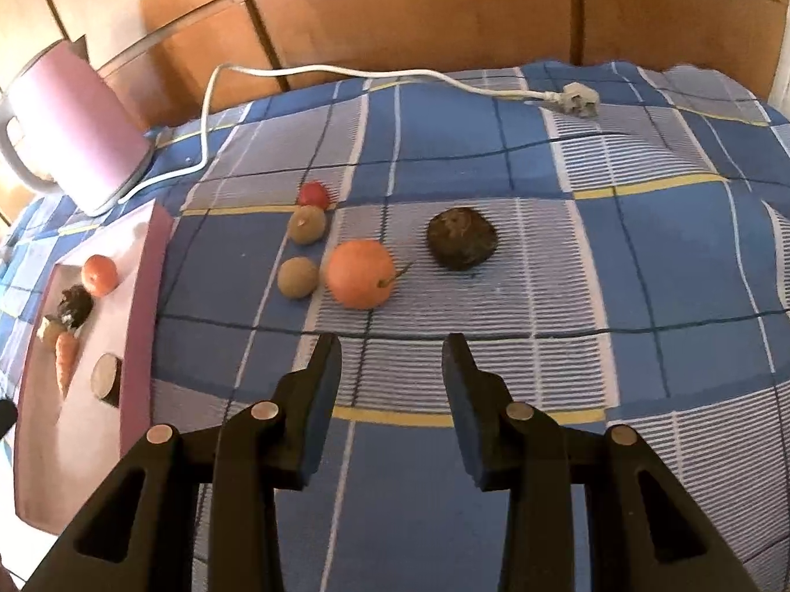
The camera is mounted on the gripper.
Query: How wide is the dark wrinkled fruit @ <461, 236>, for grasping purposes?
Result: Approximately 40 mm
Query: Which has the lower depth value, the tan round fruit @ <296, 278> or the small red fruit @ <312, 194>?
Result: The tan round fruit
